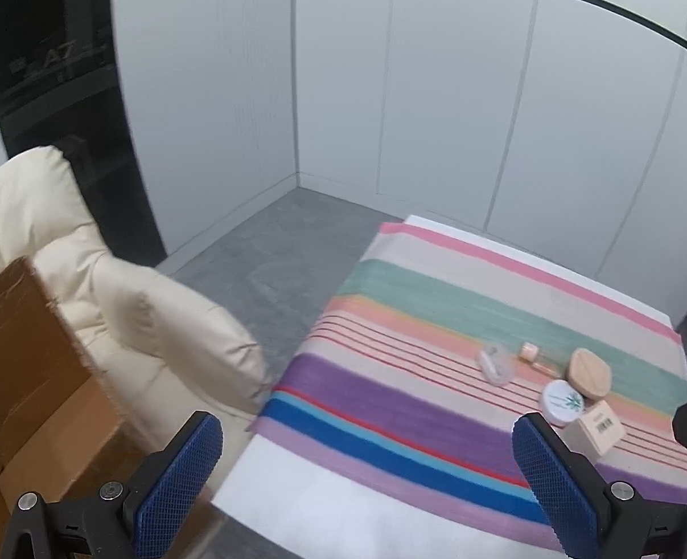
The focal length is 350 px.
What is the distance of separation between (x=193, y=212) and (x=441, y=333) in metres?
1.083

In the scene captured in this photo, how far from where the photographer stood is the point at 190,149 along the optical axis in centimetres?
107.0

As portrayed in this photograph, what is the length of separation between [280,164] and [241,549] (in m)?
1.441

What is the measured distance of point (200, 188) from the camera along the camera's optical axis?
1184mm

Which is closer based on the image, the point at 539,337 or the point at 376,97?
the point at 539,337

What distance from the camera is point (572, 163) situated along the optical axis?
35.96 inches

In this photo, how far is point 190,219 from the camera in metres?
1.206

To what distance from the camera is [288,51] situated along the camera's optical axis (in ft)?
3.997

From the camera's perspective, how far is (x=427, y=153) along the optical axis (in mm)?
1223

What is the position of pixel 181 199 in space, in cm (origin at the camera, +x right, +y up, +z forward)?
(-57.4, 29.5, 113.0)

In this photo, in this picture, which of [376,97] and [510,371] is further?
[376,97]

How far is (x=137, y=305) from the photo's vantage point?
0.383 metres

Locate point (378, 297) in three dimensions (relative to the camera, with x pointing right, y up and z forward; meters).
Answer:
(0.047, -0.024, 0.467)

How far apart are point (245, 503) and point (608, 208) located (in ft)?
4.112

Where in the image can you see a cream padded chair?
[16, 227]

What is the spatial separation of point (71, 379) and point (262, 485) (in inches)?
13.08

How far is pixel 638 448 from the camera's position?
276 mm

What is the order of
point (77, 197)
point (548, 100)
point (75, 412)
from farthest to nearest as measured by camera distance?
point (548, 100) → point (77, 197) → point (75, 412)
